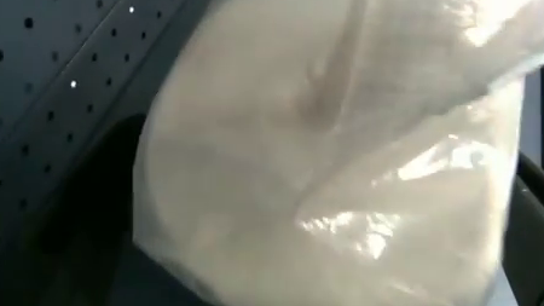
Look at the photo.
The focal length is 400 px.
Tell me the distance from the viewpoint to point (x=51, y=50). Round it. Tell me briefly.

23 cm from the camera.

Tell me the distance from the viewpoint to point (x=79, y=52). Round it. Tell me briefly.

25 cm from the camera.

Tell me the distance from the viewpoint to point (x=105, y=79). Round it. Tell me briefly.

28 cm from the camera.

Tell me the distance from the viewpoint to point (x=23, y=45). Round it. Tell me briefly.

22 cm from the camera.

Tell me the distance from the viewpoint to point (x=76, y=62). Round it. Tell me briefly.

25 cm from the camera.

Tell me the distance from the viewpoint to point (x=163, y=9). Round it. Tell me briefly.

32 cm from the camera.

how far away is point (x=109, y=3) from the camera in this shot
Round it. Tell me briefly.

Approximately 26 cm.

